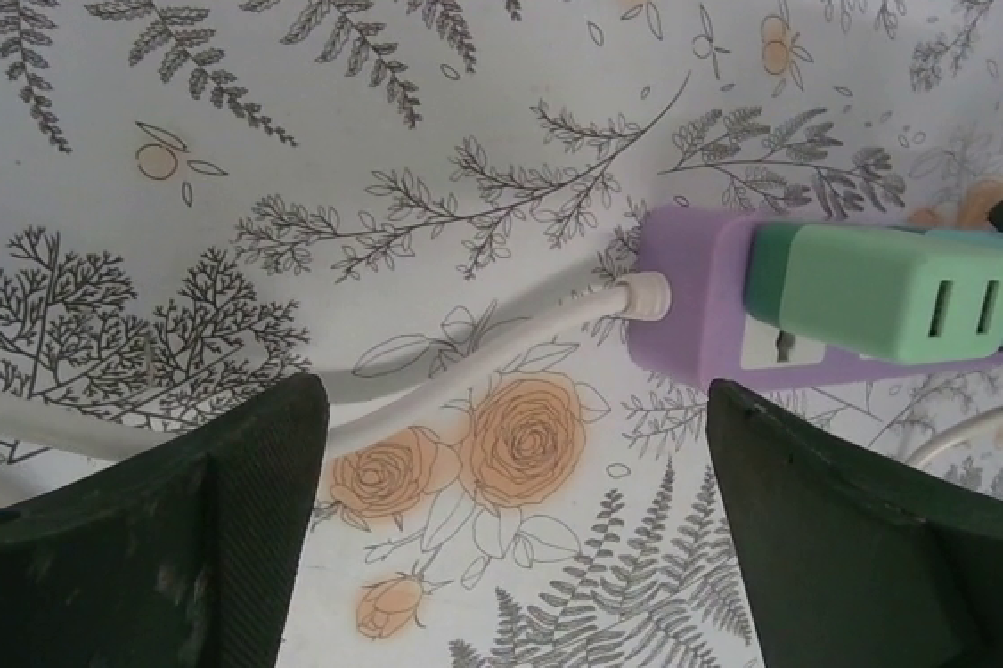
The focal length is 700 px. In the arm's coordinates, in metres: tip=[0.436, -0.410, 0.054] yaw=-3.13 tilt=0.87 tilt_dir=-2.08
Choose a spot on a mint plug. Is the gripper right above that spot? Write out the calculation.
Mint plug: pixel (898, 296)
Spot straight below the gripper: (445, 357)
Gap right in the picture ≈ 0.070 m
Gap up in the picture ≈ 0.020 m
Picture right, in the arm's axes = (cos(yaw), sin(yaw)) = (cos(-3.13), sin(-3.13)) = (-1.000, -0.012)
Picture up, in the arm's axes = (-sin(yaw), cos(yaw)) = (0.012, -1.000)
Move = gap right × picture right + gap up × picture up = 0.070 × (-1.000, -0.012) + 0.020 × (0.012, -1.000) = (-0.070, -0.021) m
New position = tip + move = (0.436, -0.410) + (-0.070, -0.021) = (0.366, -0.431) m
Distance to move = √((-0.070)² + (-0.021)²) = 0.073 m
Lined up (within 0.02 m)? 0.073 ≥ 0.02, so no
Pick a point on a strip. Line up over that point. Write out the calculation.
Strip: pixel (693, 293)
Spot straight below the gripper: (445, 357)
Gap right in the picture ≈ 0.060 m
Gap up in the picture ≈ 0.016 m
Picture right, in the arm's axes = (cos(yaw), sin(yaw)) = (cos(-3.13), sin(-3.13)) = (-1.000, -0.012)
Picture up, in the arm's axes = (-sin(yaw), cos(yaw)) = (0.012, -1.000)
Move = gap right × picture right + gap up × picture up = 0.060 × (-1.000, -0.012) + 0.016 × (0.012, -1.000) = (-0.060, -0.017) m
New position = tip + move = (0.436, -0.410) + (-0.060, -0.017) = (0.376, -0.427) m
Distance to move = √((-0.060)² + (-0.017)²) = 0.062 m
Already lined up (within 0.02 m)? 0.062 ≥ 0.02, so no
